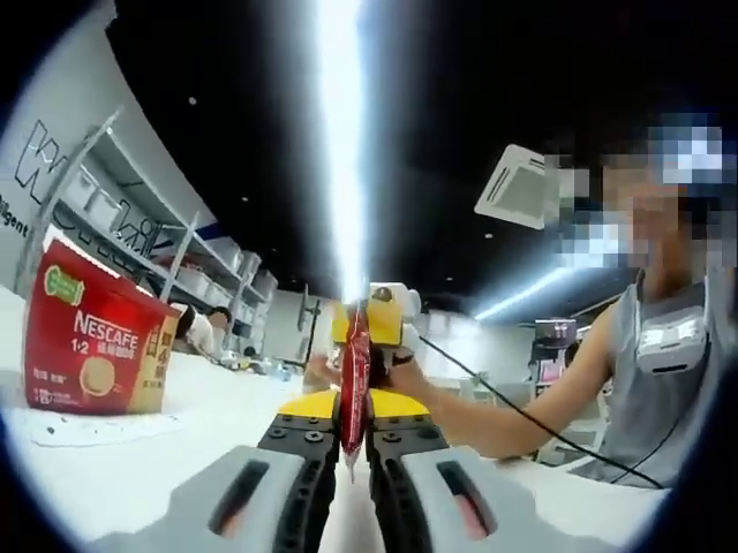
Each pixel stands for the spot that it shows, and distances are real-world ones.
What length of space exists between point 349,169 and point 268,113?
3.073ft

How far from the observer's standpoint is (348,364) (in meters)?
0.115

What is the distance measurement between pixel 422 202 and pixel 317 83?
1.579 meters

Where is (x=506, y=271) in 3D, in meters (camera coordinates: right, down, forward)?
(2.261, -0.141, 3.285)

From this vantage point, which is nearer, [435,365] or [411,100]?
[411,100]

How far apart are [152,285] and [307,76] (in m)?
2.606

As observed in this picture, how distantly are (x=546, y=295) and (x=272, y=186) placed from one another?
4862mm

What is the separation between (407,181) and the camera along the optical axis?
2.195 metres

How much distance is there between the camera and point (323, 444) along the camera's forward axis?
0.063 metres

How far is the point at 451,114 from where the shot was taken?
1.401m

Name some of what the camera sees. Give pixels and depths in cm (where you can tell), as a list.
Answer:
- red Nescafe box (96, 351)
- white table (150, 455)
- red coffee pouch (354, 366): 11.3 cm

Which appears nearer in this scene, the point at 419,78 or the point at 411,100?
the point at 419,78

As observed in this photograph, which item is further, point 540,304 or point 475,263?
point 540,304

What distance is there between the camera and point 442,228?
2.767 meters

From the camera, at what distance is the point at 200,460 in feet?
0.546

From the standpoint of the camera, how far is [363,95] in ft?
4.595

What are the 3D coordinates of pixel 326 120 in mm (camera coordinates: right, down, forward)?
(-273, -1300, 1660)

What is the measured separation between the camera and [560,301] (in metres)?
3.665
